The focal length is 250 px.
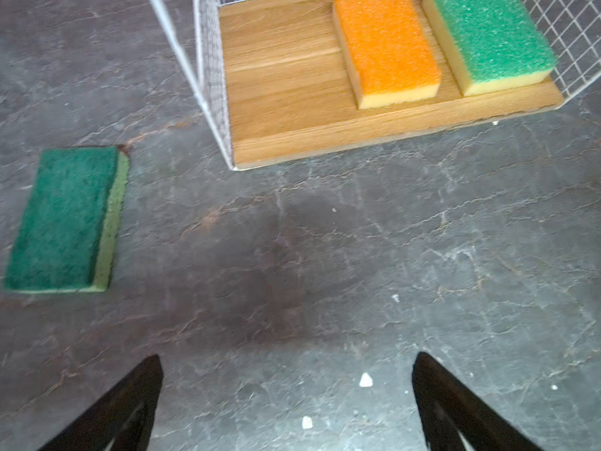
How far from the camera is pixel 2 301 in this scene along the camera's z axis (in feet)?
0.645

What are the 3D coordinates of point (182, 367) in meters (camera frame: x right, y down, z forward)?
(-0.088, 0.098, 0.184)

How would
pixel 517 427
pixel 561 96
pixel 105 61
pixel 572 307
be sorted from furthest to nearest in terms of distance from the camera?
pixel 105 61 > pixel 561 96 > pixel 572 307 > pixel 517 427

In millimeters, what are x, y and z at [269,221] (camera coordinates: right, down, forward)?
(-27, -3, 216)

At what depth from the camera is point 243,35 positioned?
0.849 ft

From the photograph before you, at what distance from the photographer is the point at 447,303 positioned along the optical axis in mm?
198

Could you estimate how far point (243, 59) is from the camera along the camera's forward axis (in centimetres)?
24.9

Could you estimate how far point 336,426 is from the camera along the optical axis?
0.175 m

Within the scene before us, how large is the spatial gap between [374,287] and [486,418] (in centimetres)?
13.4

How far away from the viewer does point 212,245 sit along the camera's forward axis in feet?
0.690

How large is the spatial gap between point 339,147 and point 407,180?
66mm

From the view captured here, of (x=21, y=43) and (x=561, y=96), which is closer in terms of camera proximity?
(x=561, y=96)

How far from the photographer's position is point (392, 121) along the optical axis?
0.225m

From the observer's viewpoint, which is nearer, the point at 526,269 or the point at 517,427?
the point at 517,427

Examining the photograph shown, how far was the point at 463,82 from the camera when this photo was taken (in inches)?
8.95

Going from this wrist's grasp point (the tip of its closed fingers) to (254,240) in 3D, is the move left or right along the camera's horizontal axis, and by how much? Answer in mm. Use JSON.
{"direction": "left", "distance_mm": 33}

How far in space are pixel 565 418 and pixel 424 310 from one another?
0.102 m

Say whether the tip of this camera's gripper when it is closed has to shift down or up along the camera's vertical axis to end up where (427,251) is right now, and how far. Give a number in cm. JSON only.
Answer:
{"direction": "up", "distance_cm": 3.1}

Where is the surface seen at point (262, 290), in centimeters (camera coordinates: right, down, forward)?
(-3.1, 4.8, 20.0)

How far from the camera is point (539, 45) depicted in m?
0.222

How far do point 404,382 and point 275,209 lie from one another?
0.153 metres

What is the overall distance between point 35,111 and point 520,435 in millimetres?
413

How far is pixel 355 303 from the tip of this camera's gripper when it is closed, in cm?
11.4

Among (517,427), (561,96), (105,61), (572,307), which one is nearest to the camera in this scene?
(517,427)

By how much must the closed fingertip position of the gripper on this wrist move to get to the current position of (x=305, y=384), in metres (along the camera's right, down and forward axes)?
(0.009, 0.055, 0.088)

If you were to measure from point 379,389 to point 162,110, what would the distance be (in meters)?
0.299
